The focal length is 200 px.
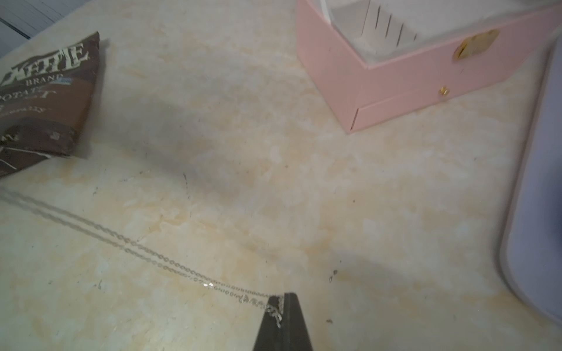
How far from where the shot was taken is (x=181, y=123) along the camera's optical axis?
0.863 ft

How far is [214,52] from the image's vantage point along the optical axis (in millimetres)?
326

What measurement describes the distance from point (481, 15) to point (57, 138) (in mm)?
466

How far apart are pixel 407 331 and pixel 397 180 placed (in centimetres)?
12.3

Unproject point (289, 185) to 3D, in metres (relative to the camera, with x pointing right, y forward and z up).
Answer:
(0.011, 0.209, 0.000)

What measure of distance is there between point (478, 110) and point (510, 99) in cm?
4.2

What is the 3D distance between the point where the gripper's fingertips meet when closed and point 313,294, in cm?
8.3

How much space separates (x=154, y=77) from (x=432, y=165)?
399 mm

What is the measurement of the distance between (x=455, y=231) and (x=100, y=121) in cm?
44.1

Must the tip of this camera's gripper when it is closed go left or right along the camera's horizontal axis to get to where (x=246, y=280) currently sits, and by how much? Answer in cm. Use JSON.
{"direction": "left", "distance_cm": 2.9}

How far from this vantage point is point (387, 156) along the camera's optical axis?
0.698 feet

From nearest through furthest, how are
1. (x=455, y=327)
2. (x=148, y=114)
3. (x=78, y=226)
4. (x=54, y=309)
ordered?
1. (x=455, y=327)
2. (x=54, y=309)
3. (x=78, y=226)
4. (x=148, y=114)

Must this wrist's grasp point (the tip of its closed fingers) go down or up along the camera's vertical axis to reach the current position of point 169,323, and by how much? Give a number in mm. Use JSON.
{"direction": "down", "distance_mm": 58}

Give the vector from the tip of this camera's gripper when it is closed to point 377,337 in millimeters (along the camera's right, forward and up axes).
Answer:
(75, 54, -57)

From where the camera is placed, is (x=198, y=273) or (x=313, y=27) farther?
(x=313, y=27)

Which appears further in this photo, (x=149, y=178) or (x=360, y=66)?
(x=149, y=178)

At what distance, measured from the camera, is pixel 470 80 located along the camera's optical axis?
0.727 ft

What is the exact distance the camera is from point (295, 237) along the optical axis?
18.6 centimetres

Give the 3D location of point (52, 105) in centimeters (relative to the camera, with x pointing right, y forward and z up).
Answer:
(-29.1, 25.3, 9.8)

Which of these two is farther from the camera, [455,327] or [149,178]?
[149,178]

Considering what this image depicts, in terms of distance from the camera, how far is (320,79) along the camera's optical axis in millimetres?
246

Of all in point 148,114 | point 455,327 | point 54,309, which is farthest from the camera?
point 148,114

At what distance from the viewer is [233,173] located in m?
0.223

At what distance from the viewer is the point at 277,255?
0.181 metres

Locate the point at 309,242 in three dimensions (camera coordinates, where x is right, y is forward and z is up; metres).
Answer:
(0.029, 0.183, -0.048)

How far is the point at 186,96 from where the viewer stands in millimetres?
285

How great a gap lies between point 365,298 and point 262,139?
0.184m
